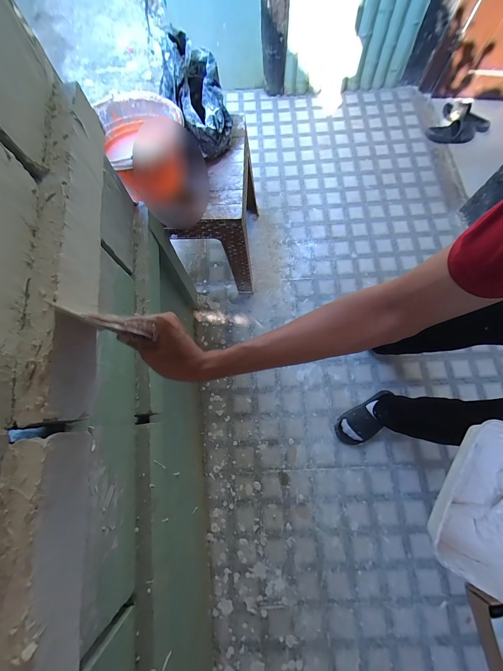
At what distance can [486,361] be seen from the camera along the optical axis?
1.099 m

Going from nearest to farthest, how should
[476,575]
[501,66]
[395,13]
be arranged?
[476,575]
[395,13]
[501,66]

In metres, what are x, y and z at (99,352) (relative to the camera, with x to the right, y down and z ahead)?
(-0.255, 0.028, 0.449)

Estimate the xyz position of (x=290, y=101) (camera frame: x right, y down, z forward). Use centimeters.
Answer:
(21.8, -132.3, 151.9)

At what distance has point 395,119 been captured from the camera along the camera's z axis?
1482mm

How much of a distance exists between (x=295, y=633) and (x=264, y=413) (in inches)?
27.20

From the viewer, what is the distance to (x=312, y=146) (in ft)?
4.872

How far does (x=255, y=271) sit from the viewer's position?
1249 millimetres

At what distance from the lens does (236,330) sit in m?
1.179

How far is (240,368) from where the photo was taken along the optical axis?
0.357 m

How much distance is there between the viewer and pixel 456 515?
0.327 m

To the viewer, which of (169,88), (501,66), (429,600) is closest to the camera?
(169,88)

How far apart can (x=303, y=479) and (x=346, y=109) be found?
1964 millimetres

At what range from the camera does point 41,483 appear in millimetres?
261

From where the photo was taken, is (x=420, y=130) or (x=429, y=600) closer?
(x=429, y=600)

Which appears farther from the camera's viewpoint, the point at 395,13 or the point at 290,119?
the point at 290,119

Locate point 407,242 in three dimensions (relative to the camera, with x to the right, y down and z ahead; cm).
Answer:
(74.7, -44.6, 128.4)

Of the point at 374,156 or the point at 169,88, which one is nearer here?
the point at 169,88

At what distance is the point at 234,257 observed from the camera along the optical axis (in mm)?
980

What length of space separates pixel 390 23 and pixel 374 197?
727 millimetres

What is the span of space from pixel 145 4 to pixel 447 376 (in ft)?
9.102

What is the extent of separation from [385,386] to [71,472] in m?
1.091

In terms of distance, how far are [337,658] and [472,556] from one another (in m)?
0.918
